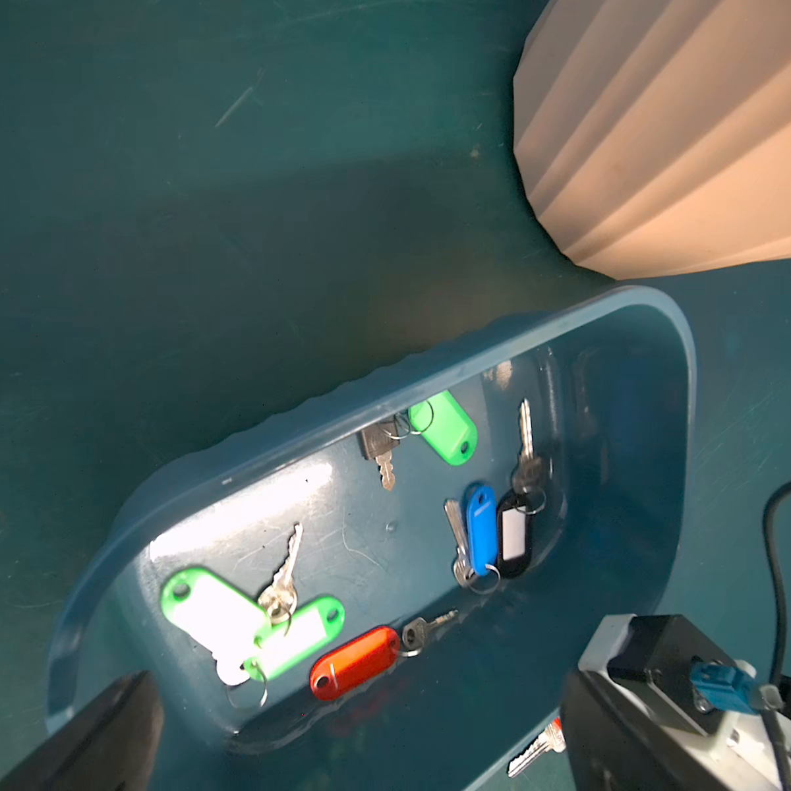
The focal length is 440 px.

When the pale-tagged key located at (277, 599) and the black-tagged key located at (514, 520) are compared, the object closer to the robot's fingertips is the pale-tagged key.
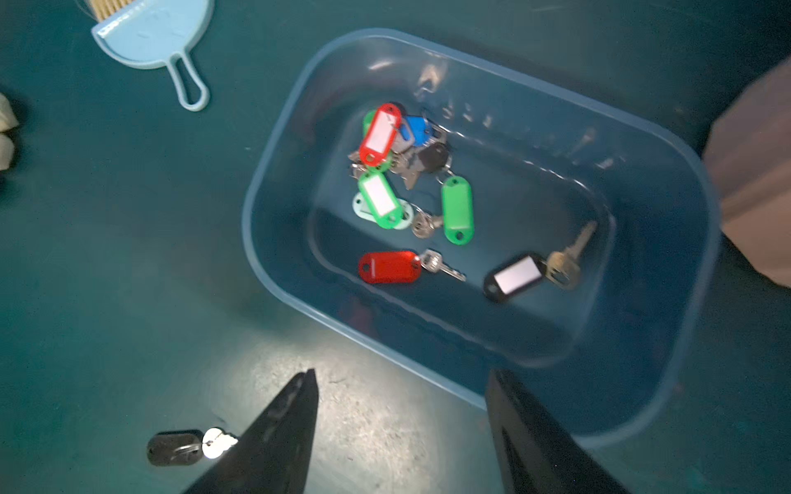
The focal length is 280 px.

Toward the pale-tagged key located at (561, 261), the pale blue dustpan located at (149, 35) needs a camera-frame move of 13.9 in right, 7.6 in down and 2.1 in back.
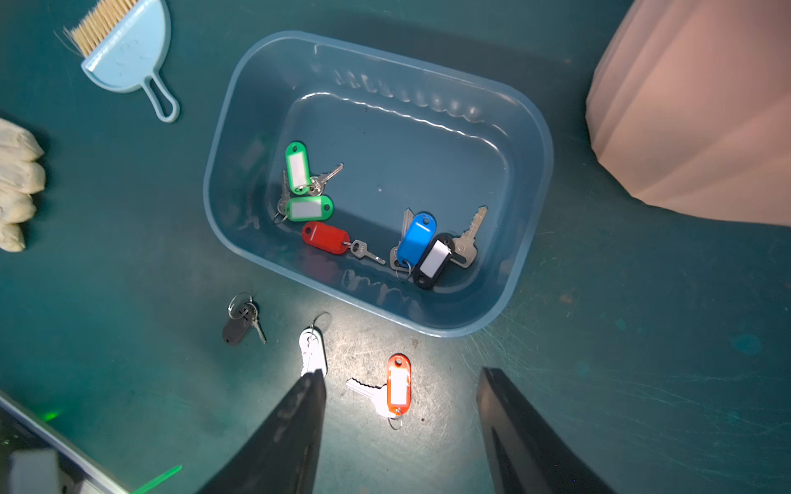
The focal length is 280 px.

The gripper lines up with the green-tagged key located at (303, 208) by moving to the left.
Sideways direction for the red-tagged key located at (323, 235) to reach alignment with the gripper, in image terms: right.
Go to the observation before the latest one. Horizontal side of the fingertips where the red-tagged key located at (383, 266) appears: left
